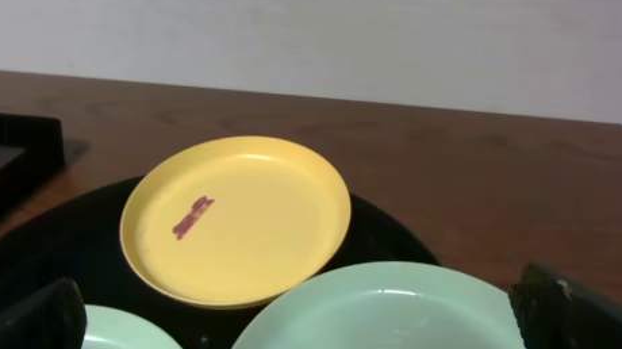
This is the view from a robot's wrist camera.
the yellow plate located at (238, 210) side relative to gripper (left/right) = Left.
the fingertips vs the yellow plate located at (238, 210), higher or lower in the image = Lower.
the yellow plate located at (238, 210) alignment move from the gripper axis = 0.043 m left; 0.134 m down.
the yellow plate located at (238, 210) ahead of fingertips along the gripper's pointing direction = 0.247 m.
